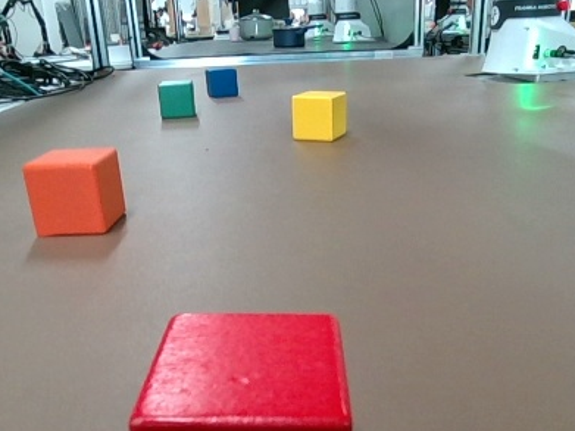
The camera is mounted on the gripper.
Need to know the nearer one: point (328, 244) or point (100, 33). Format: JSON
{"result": "point (328, 244)"}
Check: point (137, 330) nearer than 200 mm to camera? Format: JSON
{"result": false}
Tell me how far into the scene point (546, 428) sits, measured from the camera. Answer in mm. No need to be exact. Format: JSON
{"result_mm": 184}
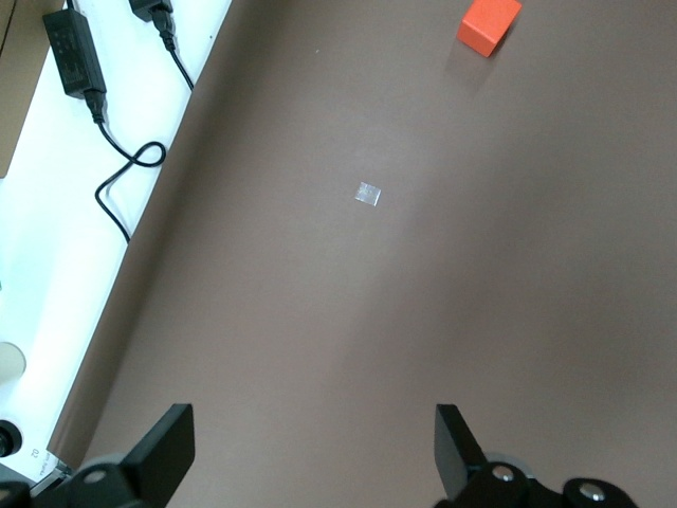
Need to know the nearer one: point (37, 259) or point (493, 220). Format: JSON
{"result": "point (493, 220)"}
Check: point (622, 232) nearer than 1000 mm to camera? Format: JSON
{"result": true}
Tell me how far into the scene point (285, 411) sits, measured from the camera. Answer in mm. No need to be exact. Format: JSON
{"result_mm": 616}
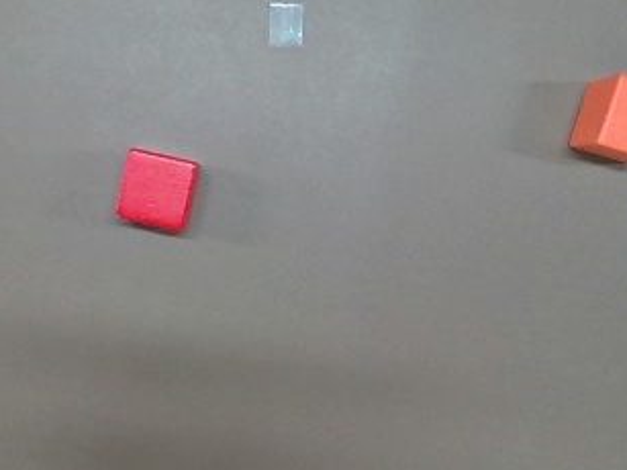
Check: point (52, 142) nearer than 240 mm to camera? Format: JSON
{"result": false}
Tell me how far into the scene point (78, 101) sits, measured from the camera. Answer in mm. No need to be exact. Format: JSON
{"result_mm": 577}
